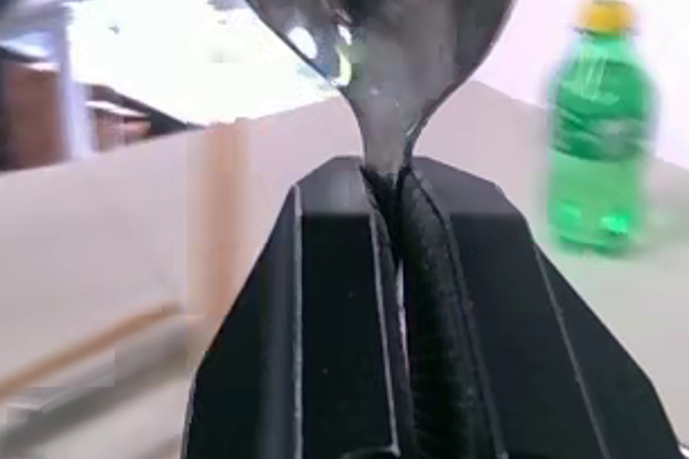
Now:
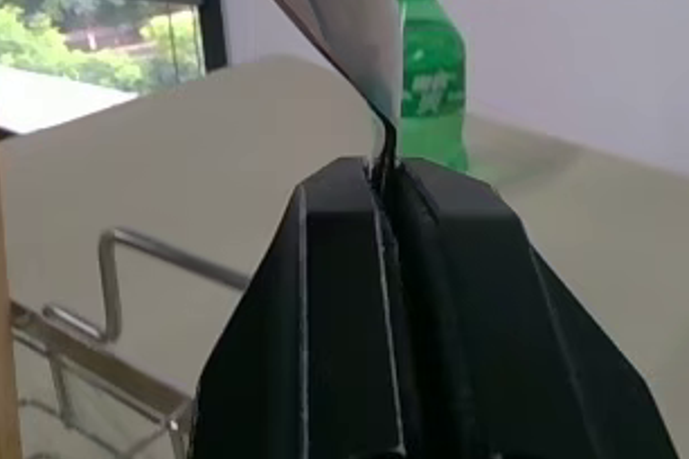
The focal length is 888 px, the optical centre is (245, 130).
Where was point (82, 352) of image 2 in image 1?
hidden
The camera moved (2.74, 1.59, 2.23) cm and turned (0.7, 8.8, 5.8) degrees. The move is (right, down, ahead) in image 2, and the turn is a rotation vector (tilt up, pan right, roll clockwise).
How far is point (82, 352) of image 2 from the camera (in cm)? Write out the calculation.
Same point in image 1: hidden, so can't triangulate
Estimated depth ~ 24.7 cm
